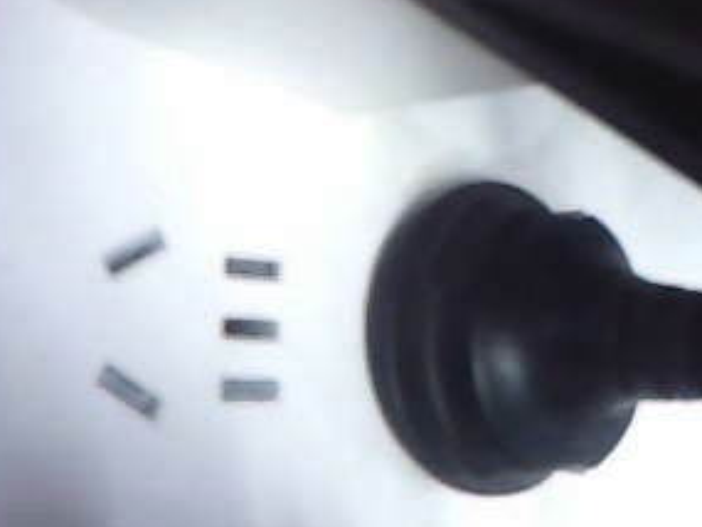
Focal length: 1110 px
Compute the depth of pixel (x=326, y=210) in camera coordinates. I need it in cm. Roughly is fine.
That's 11 cm.
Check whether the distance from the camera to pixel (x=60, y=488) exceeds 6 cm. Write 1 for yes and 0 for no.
1
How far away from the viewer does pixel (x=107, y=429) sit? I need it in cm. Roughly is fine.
Its depth is about 9 cm.
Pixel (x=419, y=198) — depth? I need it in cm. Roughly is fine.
Estimated at 12 cm.
